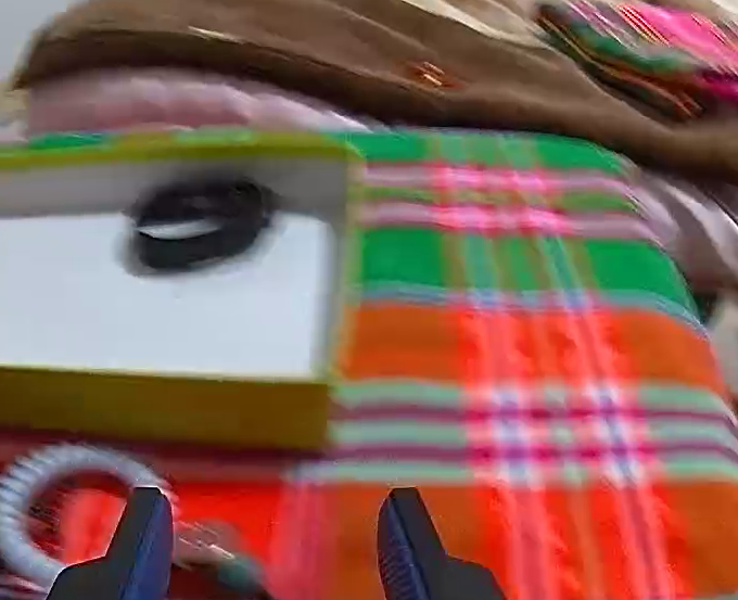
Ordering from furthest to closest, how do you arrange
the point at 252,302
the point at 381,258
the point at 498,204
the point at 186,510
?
the point at 498,204 → the point at 381,258 → the point at 252,302 → the point at 186,510

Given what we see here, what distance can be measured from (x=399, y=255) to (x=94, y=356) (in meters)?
0.132

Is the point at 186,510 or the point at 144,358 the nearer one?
the point at 186,510

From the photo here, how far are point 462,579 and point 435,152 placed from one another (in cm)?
30.1

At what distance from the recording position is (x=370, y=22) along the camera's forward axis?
593 millimetres

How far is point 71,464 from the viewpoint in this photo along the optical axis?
18.5 centimetres

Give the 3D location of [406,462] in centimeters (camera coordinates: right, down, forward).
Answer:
(1.2, 4.9, 20.0)

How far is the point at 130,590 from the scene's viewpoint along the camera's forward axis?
8.1 centimetres

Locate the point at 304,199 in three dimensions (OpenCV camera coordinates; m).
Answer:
(-0.030, -0.047, 0.310)

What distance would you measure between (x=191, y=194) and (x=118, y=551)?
0.766 ft

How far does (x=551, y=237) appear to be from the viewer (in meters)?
0.300

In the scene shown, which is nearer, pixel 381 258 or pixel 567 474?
pixel 567 474

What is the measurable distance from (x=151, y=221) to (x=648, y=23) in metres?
0.668

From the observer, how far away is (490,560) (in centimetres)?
17.3

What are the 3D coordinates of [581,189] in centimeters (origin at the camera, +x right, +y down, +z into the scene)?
(11.3, -5.8, 33.8)

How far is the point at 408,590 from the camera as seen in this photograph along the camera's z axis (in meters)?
0.091

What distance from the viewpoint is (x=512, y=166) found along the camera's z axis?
354 mm

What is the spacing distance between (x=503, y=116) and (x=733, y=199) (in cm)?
18.3

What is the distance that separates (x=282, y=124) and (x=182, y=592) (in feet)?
1.264

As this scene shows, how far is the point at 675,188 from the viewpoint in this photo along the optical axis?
0.447 meters

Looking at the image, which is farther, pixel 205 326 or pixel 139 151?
pixel 139 151

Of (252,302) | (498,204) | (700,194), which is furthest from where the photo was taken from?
(700,194)

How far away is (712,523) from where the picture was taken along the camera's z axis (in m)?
0.180
